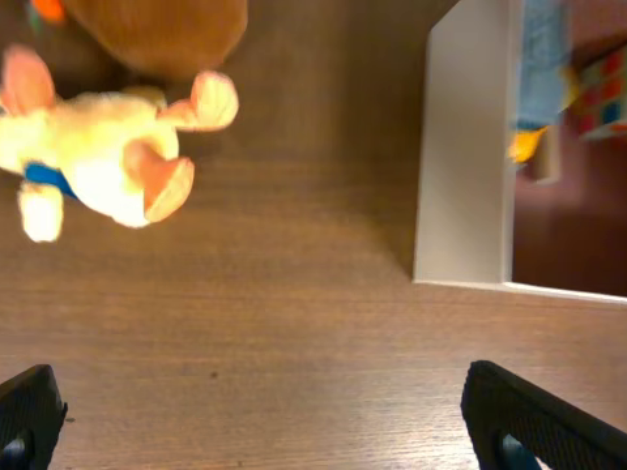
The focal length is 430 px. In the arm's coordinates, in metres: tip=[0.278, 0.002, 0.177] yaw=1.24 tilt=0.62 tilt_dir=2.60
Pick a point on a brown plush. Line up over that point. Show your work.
Brown plush: at (174, 38)
Going straight down, the gripper lands at: (223, 328)
Gap right in the picture ~ -0.034 m
Gap up in the picture ~ 0.174 m
Picture right, in the arm's axes = (cos(yaw), sin(yaw)) = (cos(1.24), sin(1.24)) = (0.325, 0.946)
Picture up, in the arm's axes = (-sin(yaw), cos(yaw)) = (-0.946, 0.325)
Move = gap right * picture right + gap up * picture up = -0.034 * (0.325, 0.946) + 0.174 * (-0.946, 0.325) = (-0.176, 0.024) m
Goal = tip + move = (0.278, 0.002) + (-0.176, 0.024) = (0.102, 0.026) m
Length of the move = sqrt((-0.176)**2 + 0.024**2) = 0.178 m
Lined up to begin with (within 0.02 m)? 0.178 >= 0.02, so no
